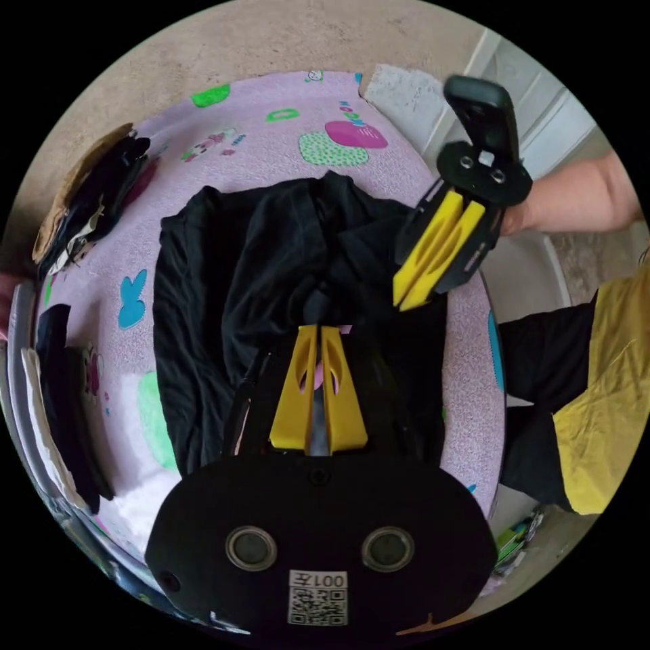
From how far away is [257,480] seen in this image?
0.043 metres

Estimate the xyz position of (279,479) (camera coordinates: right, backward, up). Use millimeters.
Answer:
(-14, -45, -43)

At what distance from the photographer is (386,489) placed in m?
0.042

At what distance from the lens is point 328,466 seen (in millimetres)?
49

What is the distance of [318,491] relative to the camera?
43 millimetres

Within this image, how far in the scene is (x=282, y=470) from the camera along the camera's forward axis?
0.047 metres

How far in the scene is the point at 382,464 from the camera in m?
0.049

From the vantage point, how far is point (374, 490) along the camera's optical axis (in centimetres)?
4.3

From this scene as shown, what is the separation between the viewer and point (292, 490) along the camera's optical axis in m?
0.042

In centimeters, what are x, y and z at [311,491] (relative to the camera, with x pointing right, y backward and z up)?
(-0.5, -4.3, -4.5)

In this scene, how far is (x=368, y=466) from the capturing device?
4.9 centimetres

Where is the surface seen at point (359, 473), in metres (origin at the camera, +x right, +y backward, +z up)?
(0.009, -0.047, -0.042)
